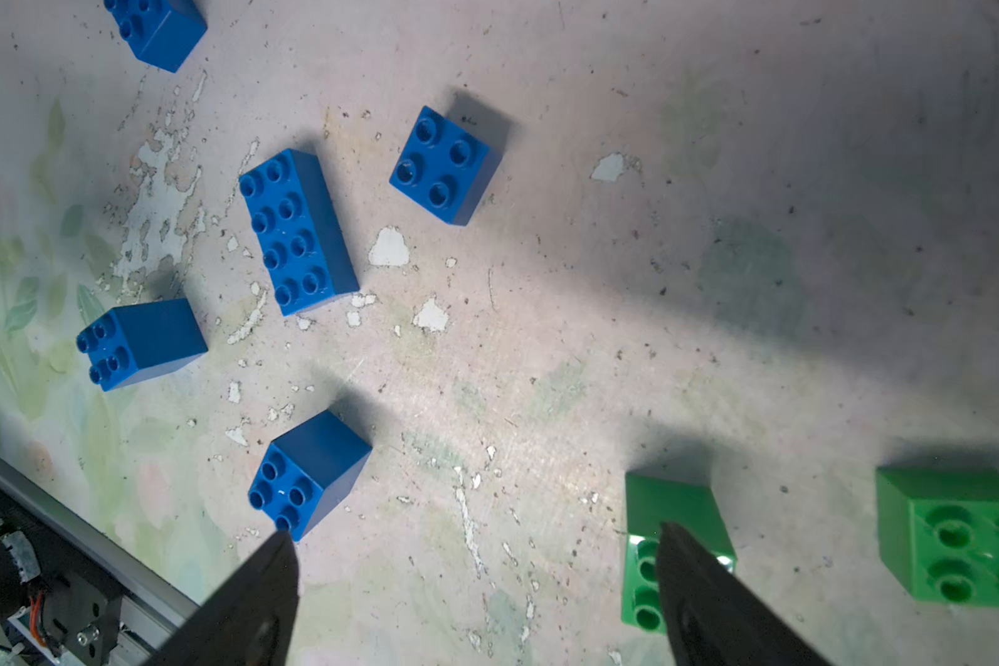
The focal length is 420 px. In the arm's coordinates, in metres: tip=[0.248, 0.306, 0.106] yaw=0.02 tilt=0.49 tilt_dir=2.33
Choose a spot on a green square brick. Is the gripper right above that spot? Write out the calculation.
Green square brick: pixel (964, 526)
Spot straight below the gripper: (542, 405)
Error right in the picture ≈ 0.128 m
Error up in the picture ≈ -0.014 m
Picture right, in the arm's axes = (cos(yaw), sin(yaw)) = (cos(0.02), sin(0.02)) = (1.000, 0.020)
Picture up, in the arm's axes = (-sin(yaw), cos(yaw)) = (-0.020, 1.000)
Move = error right × picture right + error up × picture up = 0.128 × (1.000, 0.020) + (-0.014) × (-0.020, 1.000) = (0.128, -0.011) m
Target = tip + move = (0.248, 0.306) + (0.128, -0.011) = (0.376, 0.295) m
Length of the move = √(0.128² + (-0.011)²) = 0.128 m
Lined up (within 0.02 m)? 0.128 ≥ 0.02, so no
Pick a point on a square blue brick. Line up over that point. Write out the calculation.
Square blue brick: pixel (144, 340)
Spot straight below the gripper: (542, 405)
Error right in the picture ≈ -0.197 m
Error up in the picture ≈ 0.019 m
Picture right, in the arm's axes = (cos(yaw), sin(yaw)) = (cos(0.02), sin(0.02)) = (1.000, 0.020)
Picture up, in the arm's axes = (-sin(yaw), cos(yaw)) = (-0.020, 1.000)
Move = error right × picture right + error up × picture up = -0.197 × (1.000, 0.020) + 0.019 × (-0.020, 1.000) = (-0.197, 0.015) m
Target = tip + move = (0.248, 0.306) + (-0.197, 0.015) = (0.051, 0.321) m
Length of the move = √((-0.197)² + 0.015²) = 0.198 m
Lined up already (within 0.02 m)? 0.198 ≥ 0.02, so no
